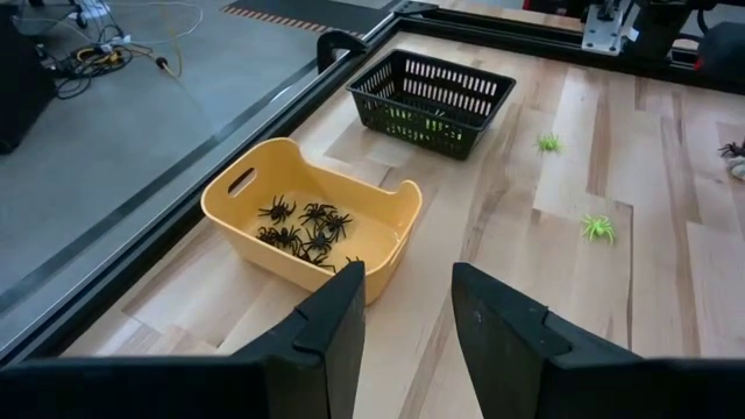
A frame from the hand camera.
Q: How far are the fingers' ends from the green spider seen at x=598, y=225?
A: Roughly 29.5 cm.
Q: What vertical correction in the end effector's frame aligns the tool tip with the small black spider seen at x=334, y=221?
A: Down by 6.5 cm.
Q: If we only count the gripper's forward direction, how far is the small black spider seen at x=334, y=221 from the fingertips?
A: Roughly 21.3 cm.
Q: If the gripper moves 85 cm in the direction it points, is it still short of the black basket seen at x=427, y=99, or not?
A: Nope.
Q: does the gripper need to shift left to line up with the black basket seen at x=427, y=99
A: Nope.
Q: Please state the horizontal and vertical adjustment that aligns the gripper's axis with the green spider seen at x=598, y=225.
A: Right by 18.9 cm, down by 7.0 cm.
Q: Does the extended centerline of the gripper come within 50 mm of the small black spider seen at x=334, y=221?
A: Nope.
